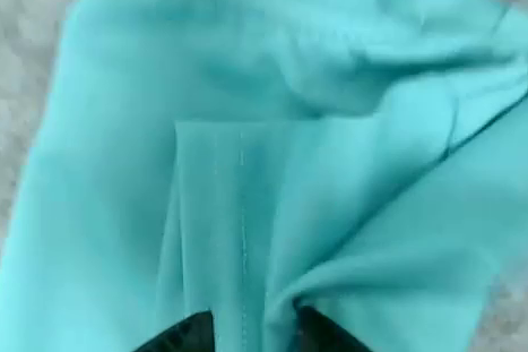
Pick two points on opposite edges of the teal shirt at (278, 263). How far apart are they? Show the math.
Physical size ≈ 13.4 cm
Edges: (20, 188), (477, 322)
Size in pixels = √((477 - 20)² + (322 - 188)²) = 476 px
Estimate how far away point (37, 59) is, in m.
0.159
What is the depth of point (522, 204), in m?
0.125
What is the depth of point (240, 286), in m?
0.138
